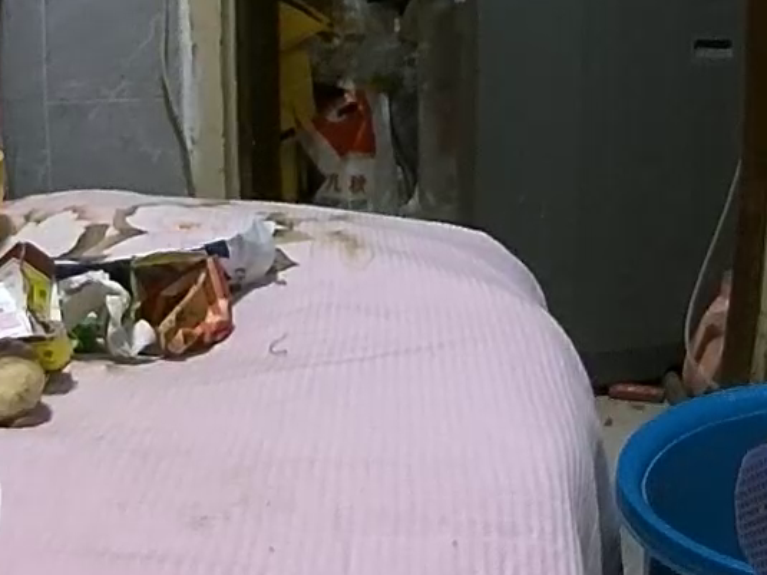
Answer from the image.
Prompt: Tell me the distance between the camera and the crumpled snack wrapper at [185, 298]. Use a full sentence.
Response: From where the picture was taken, the crumpled snack wrapper at [185, 298] is about 39.6cm away.

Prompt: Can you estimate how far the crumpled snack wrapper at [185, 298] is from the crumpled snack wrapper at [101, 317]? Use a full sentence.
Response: In the real scene, the crumpled snack wrapper at [101, 317] and the crumpled snack wrapper at [185, 298] are separated by 4.0cm, point to point.

